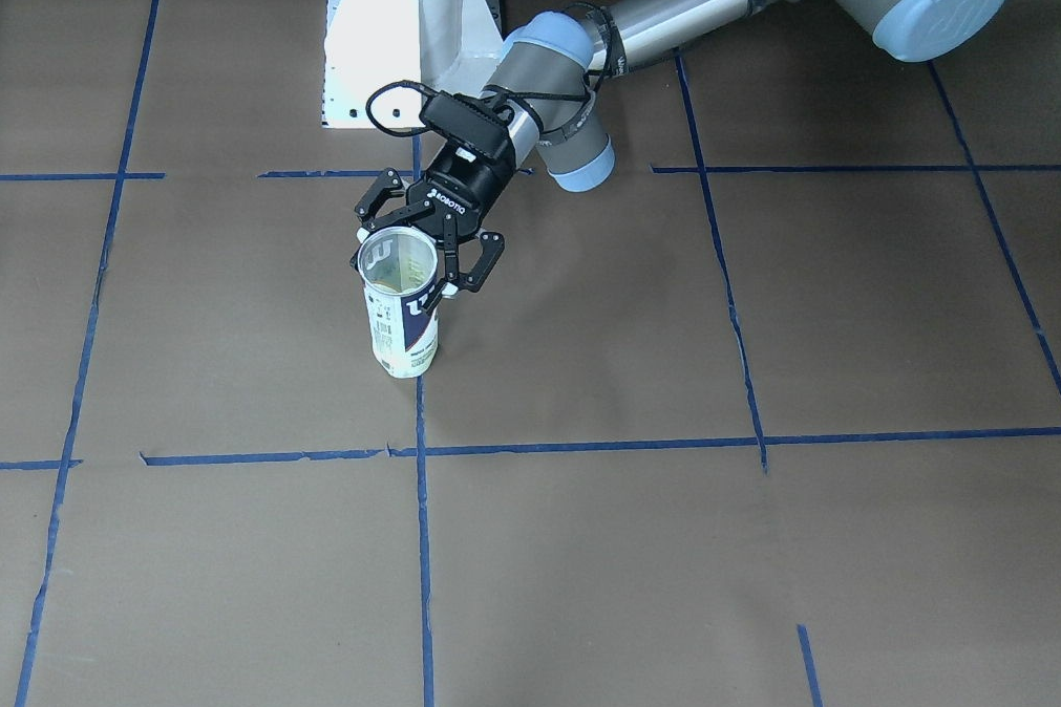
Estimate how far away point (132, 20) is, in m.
1.08
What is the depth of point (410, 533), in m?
0.80
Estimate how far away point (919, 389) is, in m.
0.89
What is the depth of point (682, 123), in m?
1.06
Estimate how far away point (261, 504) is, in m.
0.80
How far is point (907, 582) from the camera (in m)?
0.80
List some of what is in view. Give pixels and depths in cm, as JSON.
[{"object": "clear tennis ball can", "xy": [398, 264], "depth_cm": 76.4}]
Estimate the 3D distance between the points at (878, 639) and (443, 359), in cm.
56.6
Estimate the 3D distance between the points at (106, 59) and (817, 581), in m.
1.17
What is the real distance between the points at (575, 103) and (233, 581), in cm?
61.4
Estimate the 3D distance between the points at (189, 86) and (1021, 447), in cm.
118.8
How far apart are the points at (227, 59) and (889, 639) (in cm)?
113.3
